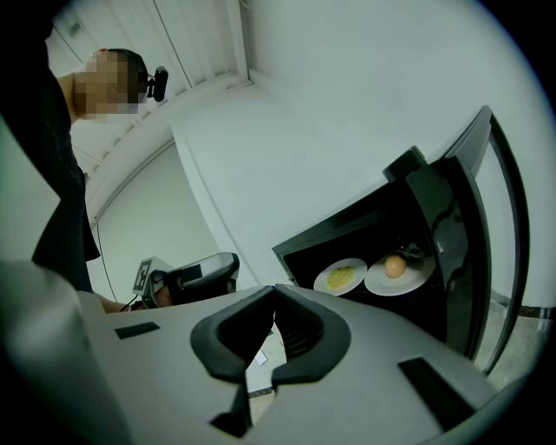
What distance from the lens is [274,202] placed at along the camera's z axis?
0.848m

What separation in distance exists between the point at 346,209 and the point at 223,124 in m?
1.300

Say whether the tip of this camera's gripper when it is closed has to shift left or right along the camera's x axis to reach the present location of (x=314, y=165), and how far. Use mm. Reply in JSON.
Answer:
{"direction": "right", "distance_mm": 269}

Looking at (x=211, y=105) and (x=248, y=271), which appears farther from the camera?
(x=211, y=105)

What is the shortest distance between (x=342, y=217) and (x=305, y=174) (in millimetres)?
780

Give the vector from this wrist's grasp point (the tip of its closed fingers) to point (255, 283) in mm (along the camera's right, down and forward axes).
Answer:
(-131, 327, 637)

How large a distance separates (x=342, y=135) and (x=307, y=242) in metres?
0.900

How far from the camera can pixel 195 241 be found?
0.953 metres

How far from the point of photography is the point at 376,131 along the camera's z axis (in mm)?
552

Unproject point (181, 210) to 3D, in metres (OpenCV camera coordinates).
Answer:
(-0.853, -0.089, 0.995)

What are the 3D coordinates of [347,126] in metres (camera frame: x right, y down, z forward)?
(0.446, -0.618, 0.693)

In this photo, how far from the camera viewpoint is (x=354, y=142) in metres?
0.722

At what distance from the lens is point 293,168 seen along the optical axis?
891 millimetres

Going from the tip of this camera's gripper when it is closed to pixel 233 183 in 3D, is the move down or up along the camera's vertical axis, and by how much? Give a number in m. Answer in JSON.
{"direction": "up", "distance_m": 0.311}

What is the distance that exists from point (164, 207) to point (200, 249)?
57.0cm

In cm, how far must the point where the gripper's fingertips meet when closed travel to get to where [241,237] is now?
73.6

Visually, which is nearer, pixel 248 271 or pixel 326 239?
pixel 326 239

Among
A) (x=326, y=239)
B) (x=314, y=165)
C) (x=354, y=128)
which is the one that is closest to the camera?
(x=326, y=239)

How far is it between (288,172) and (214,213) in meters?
0.579

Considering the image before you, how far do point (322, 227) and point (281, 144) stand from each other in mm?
929

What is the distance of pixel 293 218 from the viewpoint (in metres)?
0.832

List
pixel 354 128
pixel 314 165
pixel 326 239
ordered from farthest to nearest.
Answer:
pixel 314 165
pixel 354 128
pixel 326 239

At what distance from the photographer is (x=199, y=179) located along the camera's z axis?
0.861 metres

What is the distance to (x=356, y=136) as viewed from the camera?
68.2cm

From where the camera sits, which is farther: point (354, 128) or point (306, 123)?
point (306, 123)

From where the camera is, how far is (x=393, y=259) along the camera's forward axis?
0.191 meters

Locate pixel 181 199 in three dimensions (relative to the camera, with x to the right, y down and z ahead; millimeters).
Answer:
(-874, -192, 1013)
